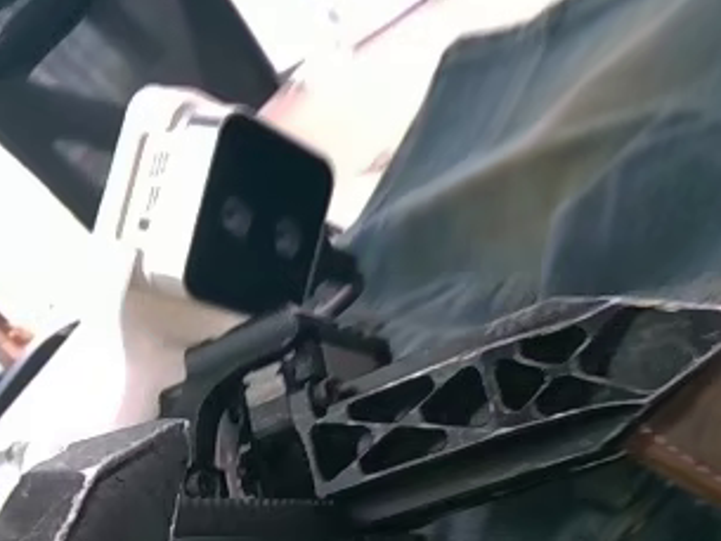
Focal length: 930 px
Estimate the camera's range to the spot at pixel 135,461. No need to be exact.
0.09 m.
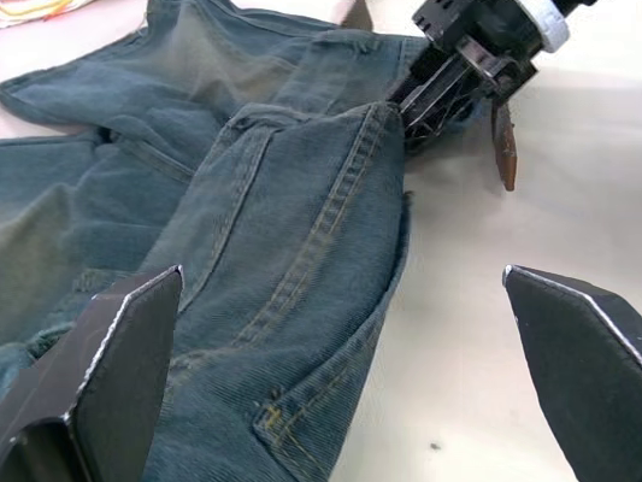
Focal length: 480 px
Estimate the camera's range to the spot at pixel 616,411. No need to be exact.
0.07 m.
